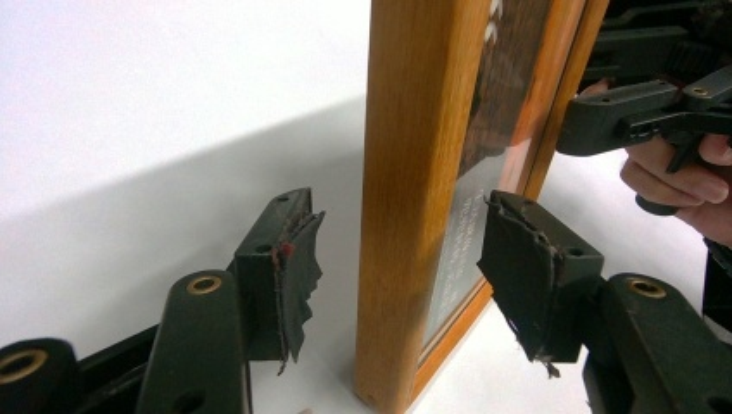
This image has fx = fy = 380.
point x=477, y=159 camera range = 92 mm.
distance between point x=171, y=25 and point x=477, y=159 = 247 mm.
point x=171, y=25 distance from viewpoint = 247 mm.
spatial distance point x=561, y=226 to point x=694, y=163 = 177 mm.
